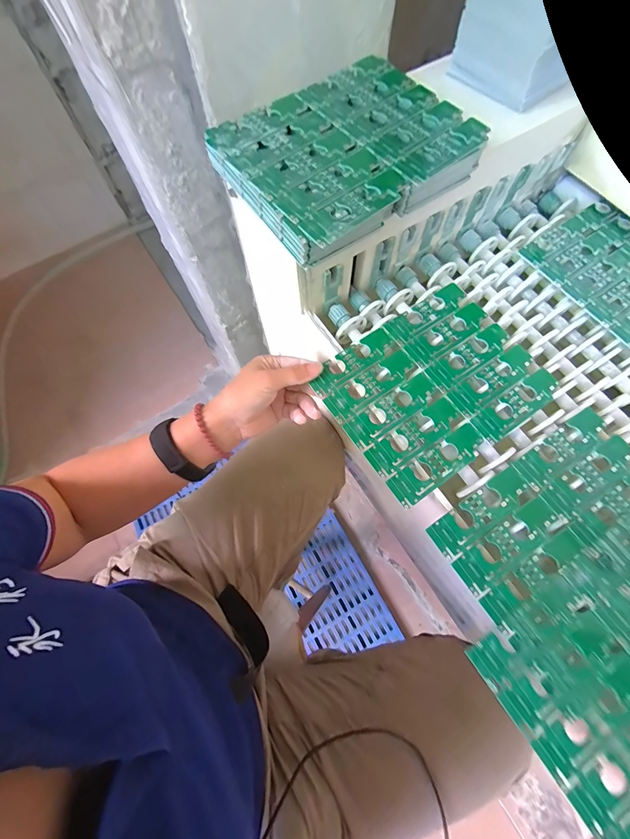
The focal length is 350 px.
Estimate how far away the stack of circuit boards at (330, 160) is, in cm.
32.4
